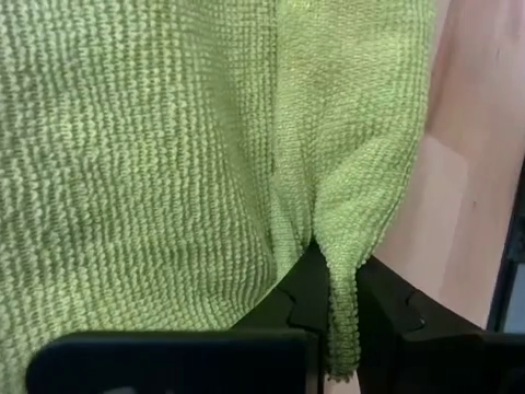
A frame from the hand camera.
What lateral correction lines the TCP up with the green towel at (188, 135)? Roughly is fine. Just about 4 cm to the left.
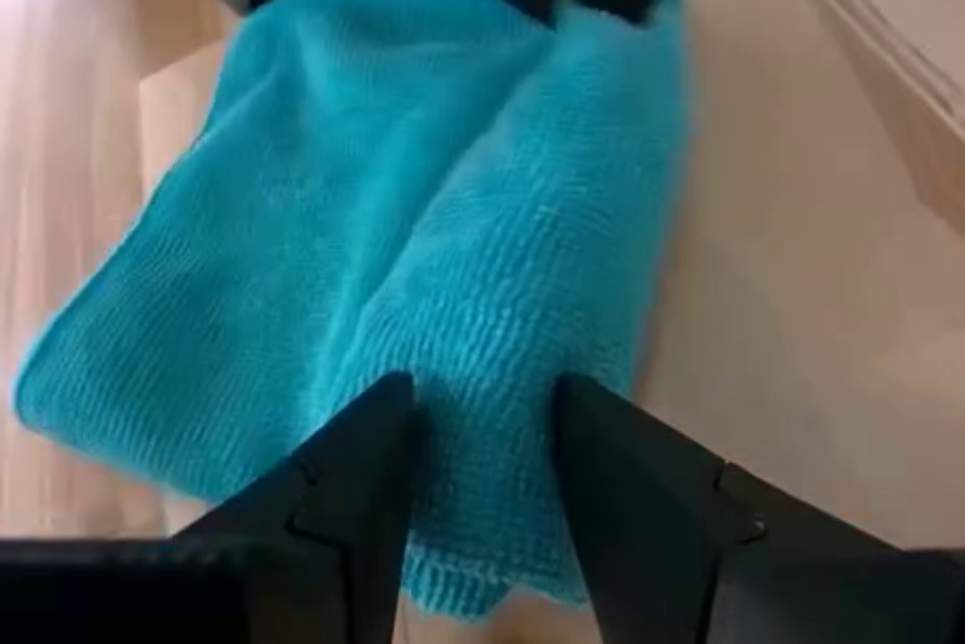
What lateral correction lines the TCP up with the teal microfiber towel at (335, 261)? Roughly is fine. Just about 3 cm to the left.
